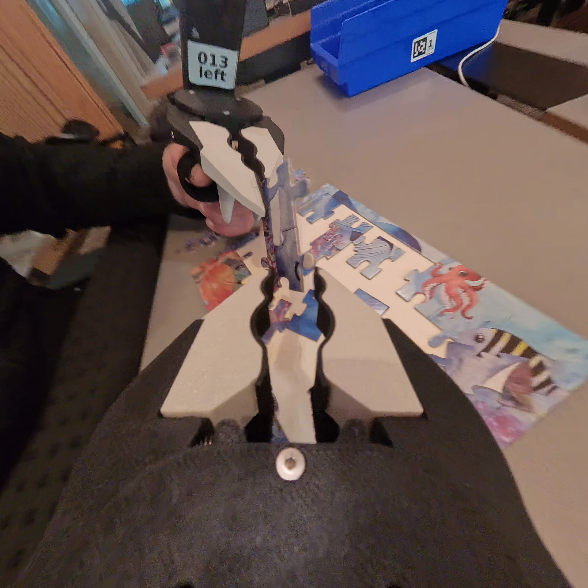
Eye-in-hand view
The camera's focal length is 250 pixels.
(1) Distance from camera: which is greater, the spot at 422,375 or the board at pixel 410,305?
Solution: the board at pixel 410,305
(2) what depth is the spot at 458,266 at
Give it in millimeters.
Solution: ~215 mm
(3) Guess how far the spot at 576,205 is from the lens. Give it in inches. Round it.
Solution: ~9 in
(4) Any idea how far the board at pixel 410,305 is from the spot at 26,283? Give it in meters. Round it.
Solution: ~0.43 m
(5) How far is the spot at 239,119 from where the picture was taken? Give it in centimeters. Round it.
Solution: ~21 cm
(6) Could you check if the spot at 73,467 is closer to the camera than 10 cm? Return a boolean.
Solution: false
